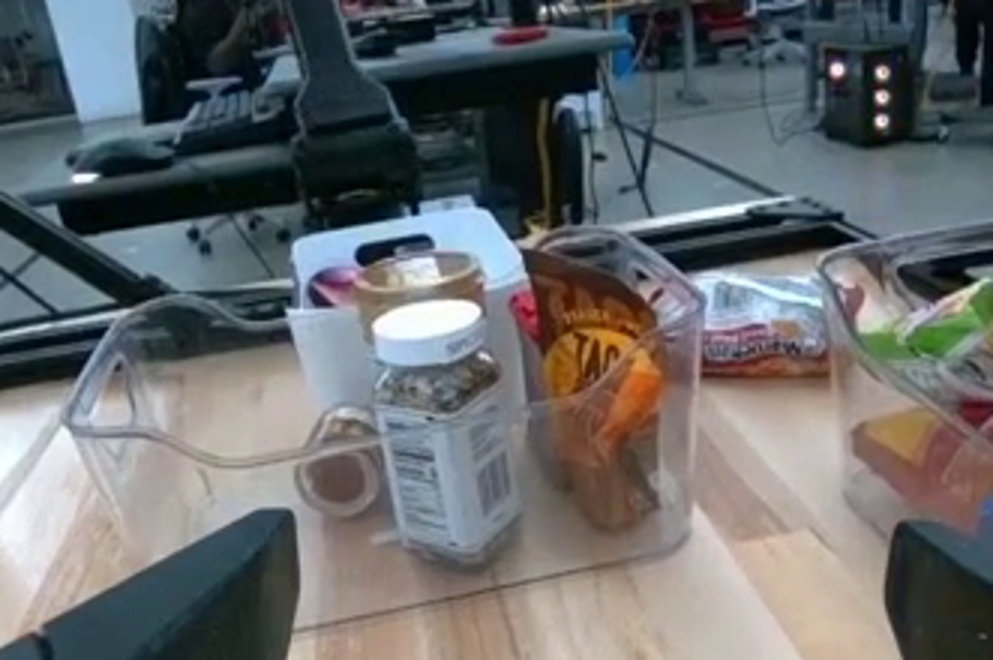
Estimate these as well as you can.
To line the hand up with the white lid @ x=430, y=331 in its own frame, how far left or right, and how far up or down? left by 0.042 m, down by 0.057 m
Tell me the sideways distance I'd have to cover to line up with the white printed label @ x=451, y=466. left by 0.034 m
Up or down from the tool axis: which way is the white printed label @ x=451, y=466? down
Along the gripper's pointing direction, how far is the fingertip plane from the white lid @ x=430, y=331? 0.273 m
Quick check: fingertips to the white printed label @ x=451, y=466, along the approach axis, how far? 0.254 m
